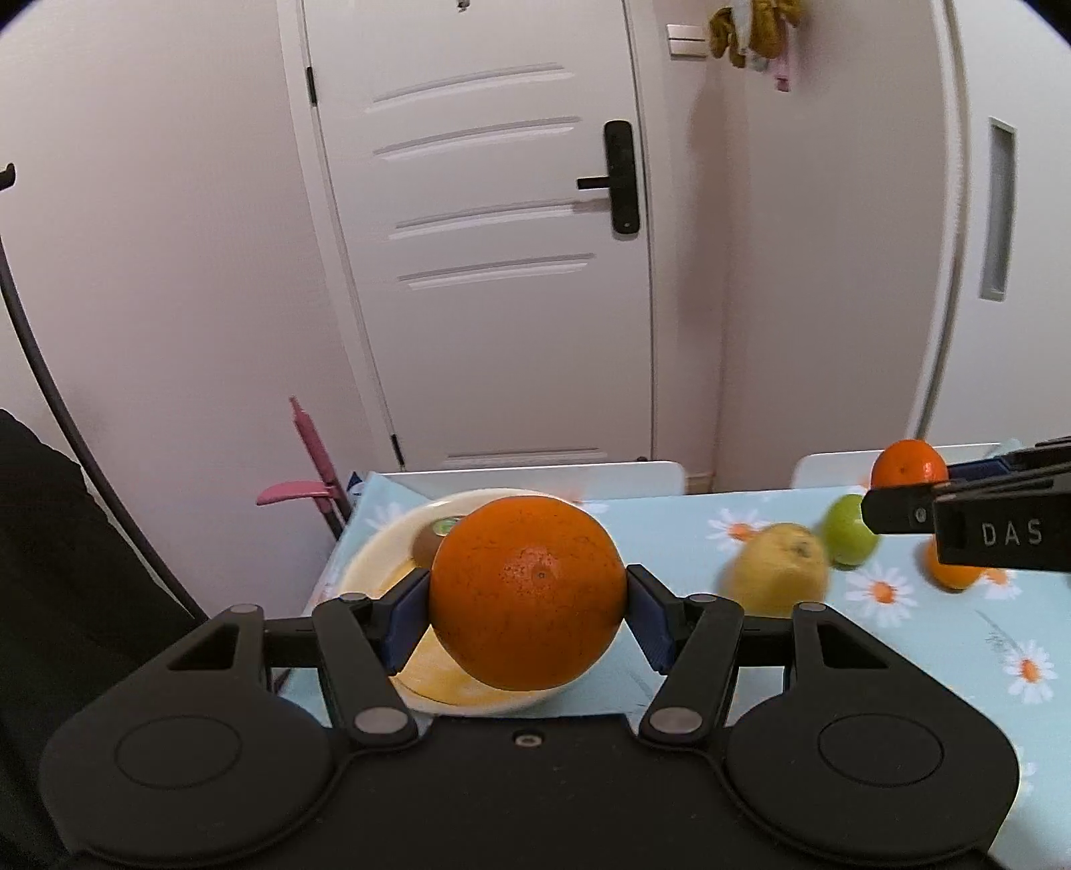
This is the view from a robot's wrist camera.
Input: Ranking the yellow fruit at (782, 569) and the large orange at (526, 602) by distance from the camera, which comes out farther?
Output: the yellow fruit
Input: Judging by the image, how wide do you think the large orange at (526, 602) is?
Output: approx. 5.3 centimeters
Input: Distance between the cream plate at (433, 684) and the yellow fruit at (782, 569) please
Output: approx. 22.9 centimeters
